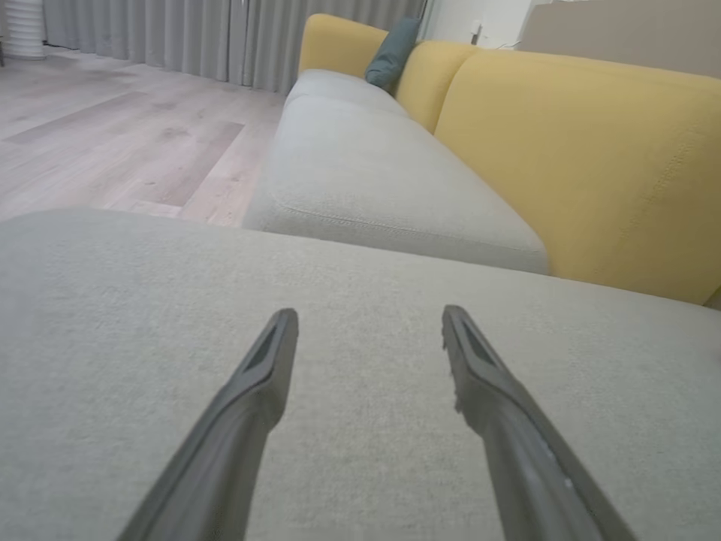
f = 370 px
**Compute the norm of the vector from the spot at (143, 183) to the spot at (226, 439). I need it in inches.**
57.8 inches

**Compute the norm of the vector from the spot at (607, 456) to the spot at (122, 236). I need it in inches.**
17.4 inches

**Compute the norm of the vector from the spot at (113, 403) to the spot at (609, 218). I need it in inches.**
29.1 inches

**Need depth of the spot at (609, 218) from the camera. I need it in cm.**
63.3 centimeters

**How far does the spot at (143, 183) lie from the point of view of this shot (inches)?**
50.9 inches

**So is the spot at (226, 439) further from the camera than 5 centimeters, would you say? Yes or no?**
yes

